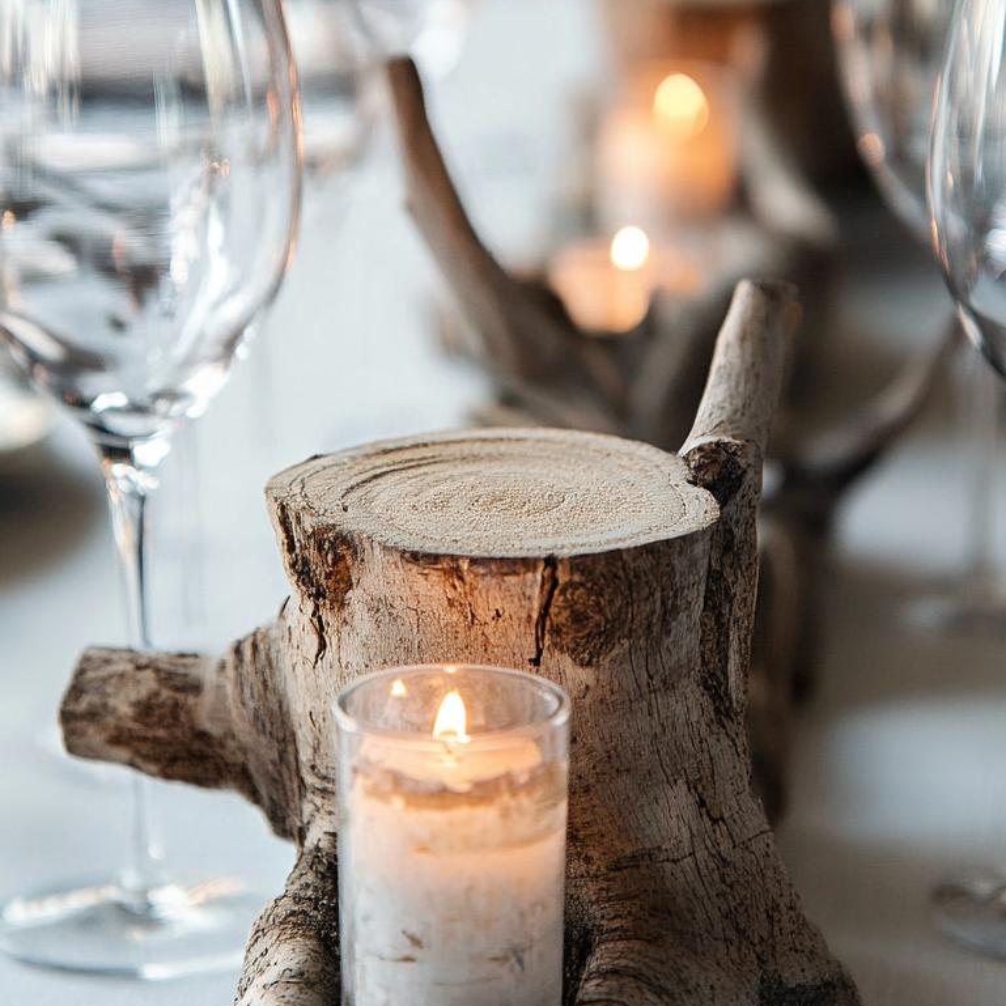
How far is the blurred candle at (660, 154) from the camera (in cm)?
189.2
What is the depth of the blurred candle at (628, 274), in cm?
162.1
